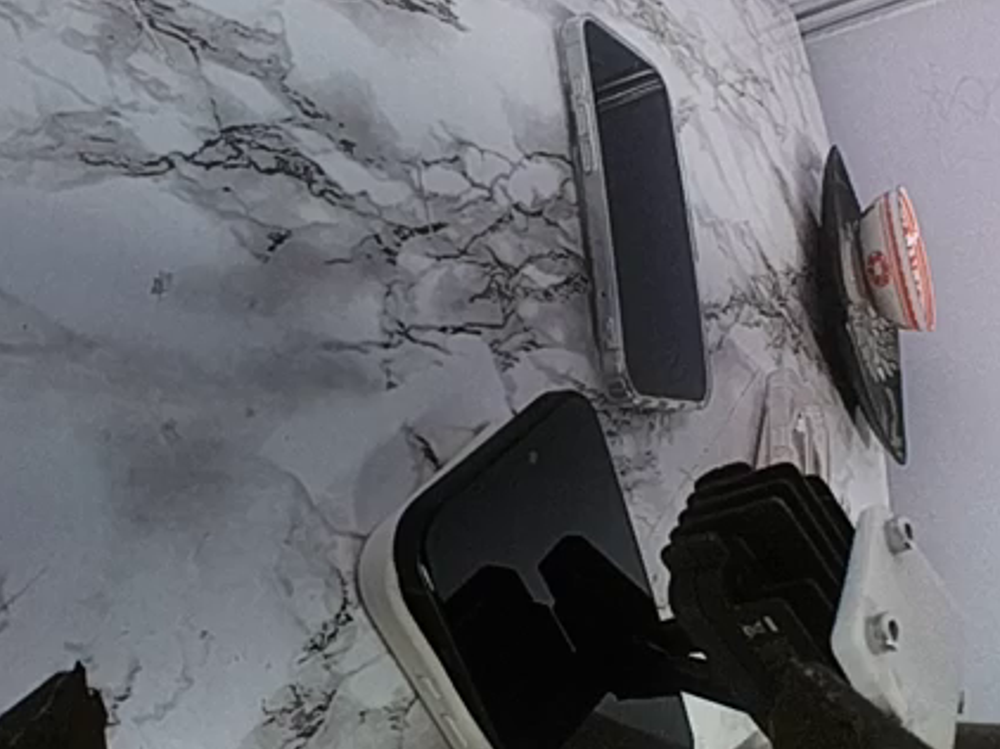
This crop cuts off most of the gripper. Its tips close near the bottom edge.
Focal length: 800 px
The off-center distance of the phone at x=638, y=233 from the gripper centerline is 7.4 centimeters right.
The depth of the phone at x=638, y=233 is 28.1 centimeters.
